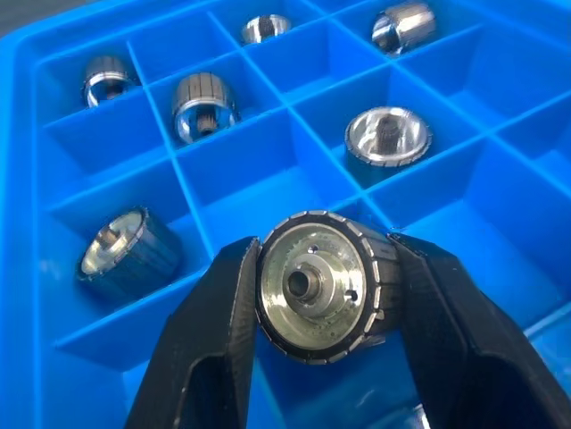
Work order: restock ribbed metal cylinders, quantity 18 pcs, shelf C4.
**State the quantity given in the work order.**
18 pcs

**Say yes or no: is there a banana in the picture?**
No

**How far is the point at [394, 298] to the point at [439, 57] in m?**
0.129

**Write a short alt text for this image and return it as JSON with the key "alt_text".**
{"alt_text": "A black gripper holds a ribbed metal cylinder above a blue compartment tray containing similar parts."}

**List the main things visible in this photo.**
Metal cylindrical parts, a blue divided tray, black gripper fingers

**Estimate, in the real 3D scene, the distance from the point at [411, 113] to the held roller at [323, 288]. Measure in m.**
0.094

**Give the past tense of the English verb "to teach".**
Taught

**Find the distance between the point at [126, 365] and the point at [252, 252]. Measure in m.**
0.068

